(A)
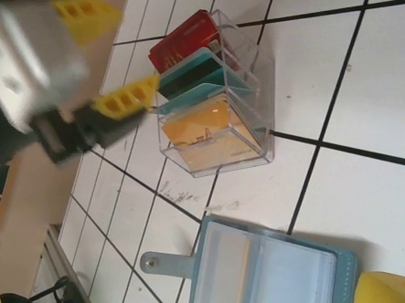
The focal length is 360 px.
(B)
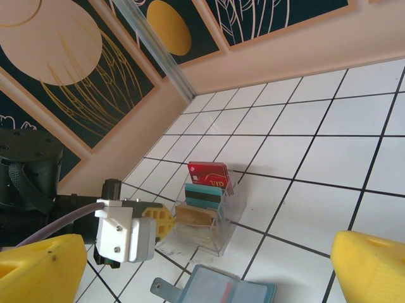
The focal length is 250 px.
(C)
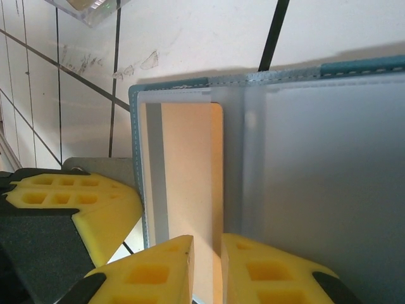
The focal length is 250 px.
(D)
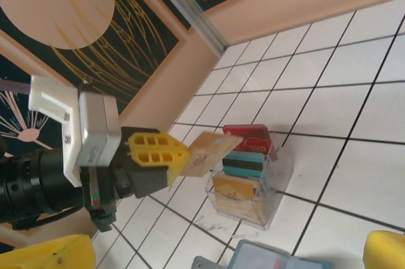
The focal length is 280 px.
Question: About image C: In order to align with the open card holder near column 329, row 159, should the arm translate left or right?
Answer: right

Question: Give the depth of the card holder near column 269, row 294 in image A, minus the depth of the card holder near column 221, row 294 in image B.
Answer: -6.4 cm

